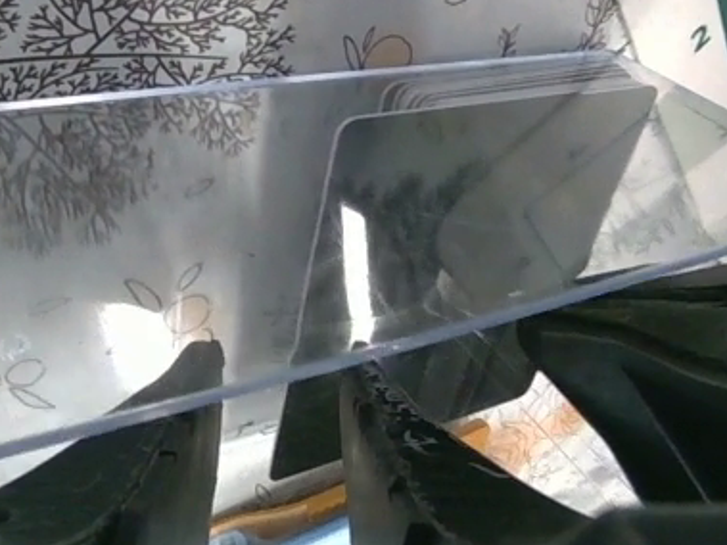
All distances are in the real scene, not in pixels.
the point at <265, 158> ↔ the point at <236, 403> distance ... 6.4 centimeters.
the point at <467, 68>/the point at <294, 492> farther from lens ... The point at <294, 492>.
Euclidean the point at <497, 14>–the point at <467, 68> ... 1.1 centimeters.
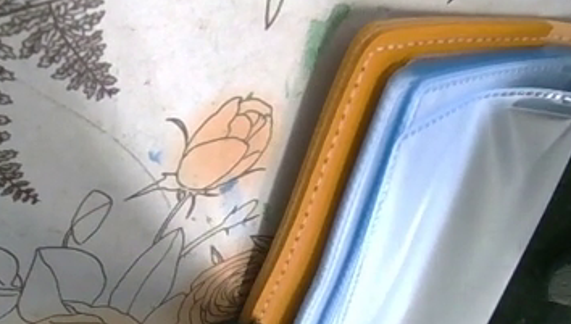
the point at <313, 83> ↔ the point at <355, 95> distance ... 0.7 centimeters.
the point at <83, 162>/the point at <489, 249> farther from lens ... The point at <489, 249>.
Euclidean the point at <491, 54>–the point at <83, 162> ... 7.9 centimeters.
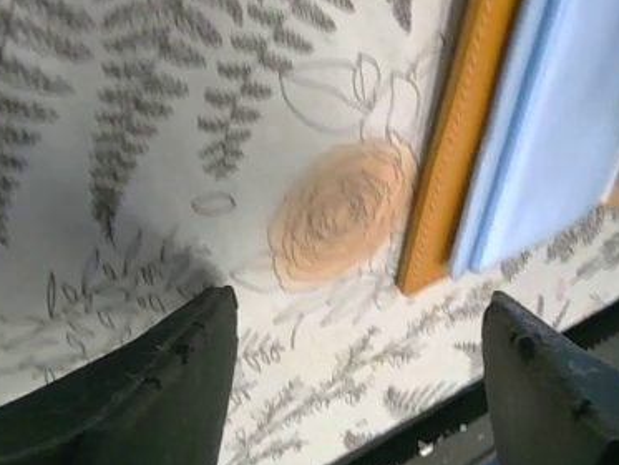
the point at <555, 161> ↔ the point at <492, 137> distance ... 3.1 centimeters.
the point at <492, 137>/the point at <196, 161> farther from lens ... The point at <492, 137>.
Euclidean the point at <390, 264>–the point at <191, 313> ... 7.2 centimeters.
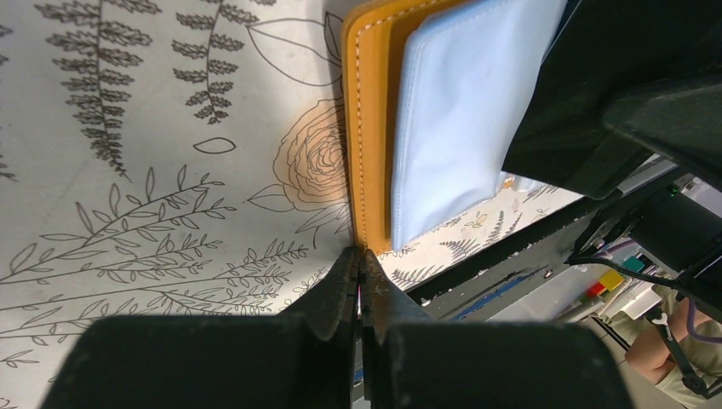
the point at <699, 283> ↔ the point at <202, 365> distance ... 43.2 centimeters.
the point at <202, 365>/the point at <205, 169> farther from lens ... The point at <205, 169>.
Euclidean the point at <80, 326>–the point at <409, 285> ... 15.1 centimeters.
